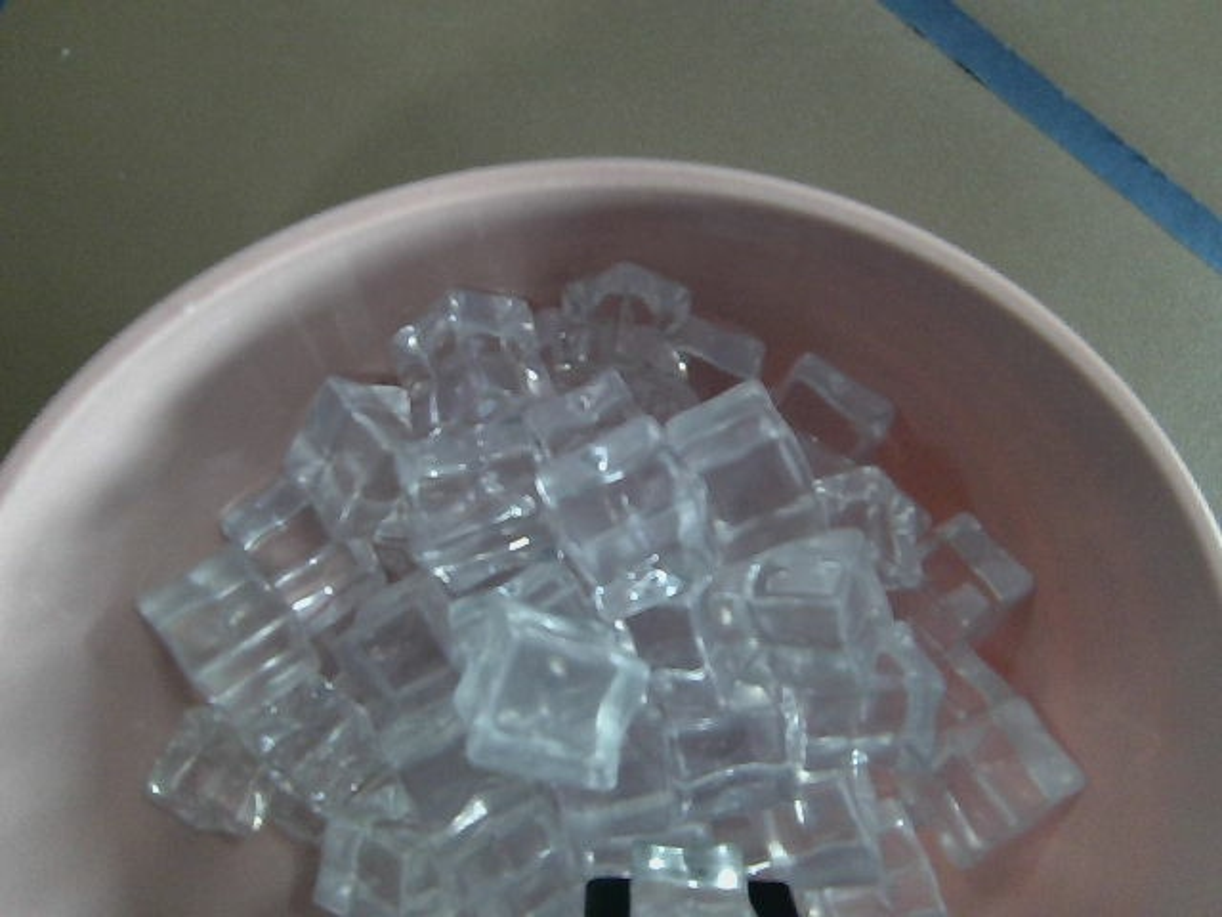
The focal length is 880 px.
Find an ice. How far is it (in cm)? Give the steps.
Pixel: (625, 505)
Edges: (595, 440), (671, 596)
Span in pixels = √((671 - 595)² + (596 - 440)²) = 174 px
Actual span ≈ 2.9 cm
Distance = focal length · actual span / span in pixels = 880 · 2.9 / 174 = 14.7 cm
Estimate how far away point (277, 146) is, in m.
0.201
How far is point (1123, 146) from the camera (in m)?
0.212
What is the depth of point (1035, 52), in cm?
20.8
